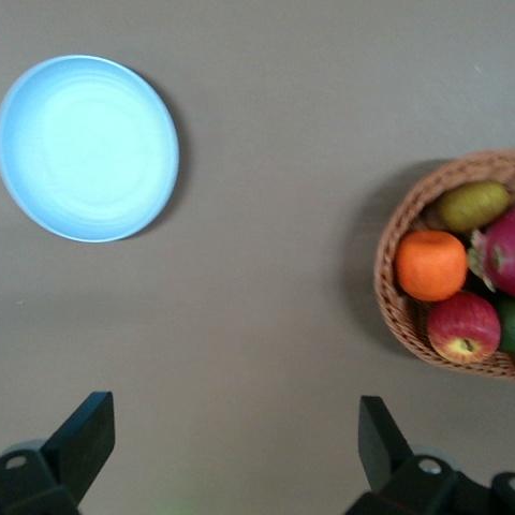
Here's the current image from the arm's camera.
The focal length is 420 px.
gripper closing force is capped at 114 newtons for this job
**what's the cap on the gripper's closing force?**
114 newtons

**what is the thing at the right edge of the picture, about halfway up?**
a wicker basket of fruit

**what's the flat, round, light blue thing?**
a plate

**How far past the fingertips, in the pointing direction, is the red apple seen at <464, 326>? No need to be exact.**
Around 251 mm

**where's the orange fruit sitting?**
the orange fruit is in the wicker basket.

